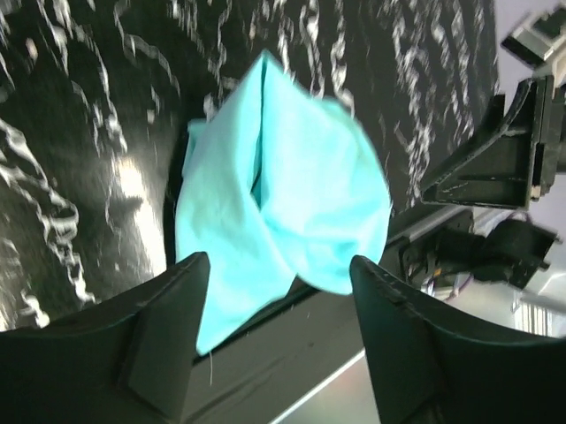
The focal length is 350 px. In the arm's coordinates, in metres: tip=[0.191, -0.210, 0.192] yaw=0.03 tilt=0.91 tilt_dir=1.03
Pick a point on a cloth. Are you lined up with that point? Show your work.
Cloth: at (284, 198)
Spot straight below the gripper: (156, 210)
Offset right in the image ≈ 0.099 m
Offset up in the image ≈ 0.012 m
Image right, in the arm's axes = (cos(yaw), sin(yaw)) = (cos(0.03), sin(0.03)) = (1.000, 0.030)
Image up, in the arm's axes = (-sin(yaw), cos(yaw)) = (-0.030, 1.000)
Move = offset right × image right + offset up × image up = 0.099 × (1.000, 0.030) + 0.012 × (-0.030, 1.000) = (0.099, 0.015) m
New position = tip + move = (0.191, -0.210) + (0.099, 0.015) = (0.290, -0.195) m
Distance to move = √(0.099² + 0.015²) = 0.100 m
Lined up (within 0.02 m)? 0.100 ≥ 0.02, so no
